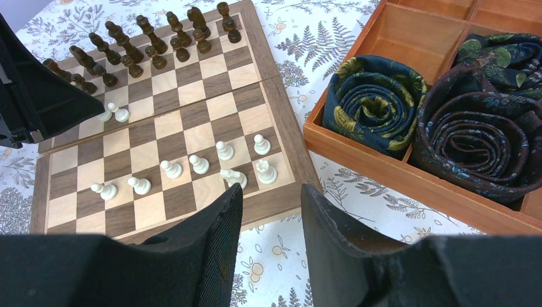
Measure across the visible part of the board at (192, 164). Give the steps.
Physical size ≈ 29.0 cm
Edges: (31, 231), (296, 121)
Apparent size = √((296 - 31)² + (231 - 121)²) = 287 px
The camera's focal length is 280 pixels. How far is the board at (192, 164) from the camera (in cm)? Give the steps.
Depth = focal length × physical size / apparent size = 280 × 29.0 / 287 = 28.3 cm
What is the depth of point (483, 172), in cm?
21.8
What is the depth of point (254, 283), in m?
0.246
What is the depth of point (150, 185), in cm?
27.1
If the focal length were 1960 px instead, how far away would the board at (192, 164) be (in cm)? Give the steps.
Depth = focal length × physical size / apparent size = 1960 × 29.0 / 287 = 198.0 cm
